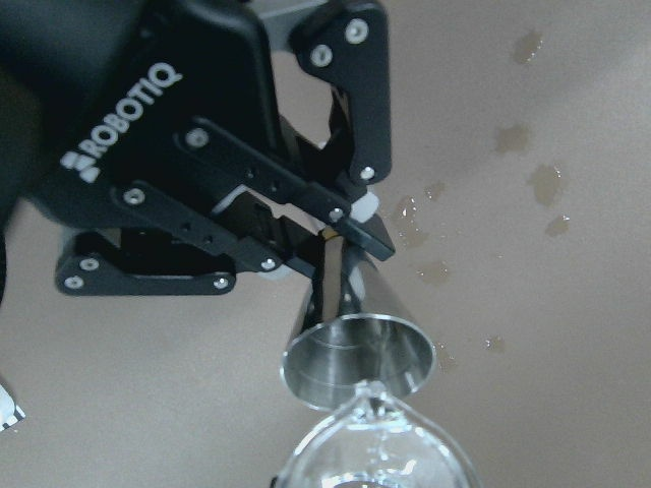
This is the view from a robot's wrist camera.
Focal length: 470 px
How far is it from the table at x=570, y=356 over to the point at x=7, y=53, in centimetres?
34.1 centimetres
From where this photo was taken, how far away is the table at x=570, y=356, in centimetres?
31.8 centimetres
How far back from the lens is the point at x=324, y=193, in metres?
0.143 metres
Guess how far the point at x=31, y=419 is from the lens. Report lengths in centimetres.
41.4 centimetres
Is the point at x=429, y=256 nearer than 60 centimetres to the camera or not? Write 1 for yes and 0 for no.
1
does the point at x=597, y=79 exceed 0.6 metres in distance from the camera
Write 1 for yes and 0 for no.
0
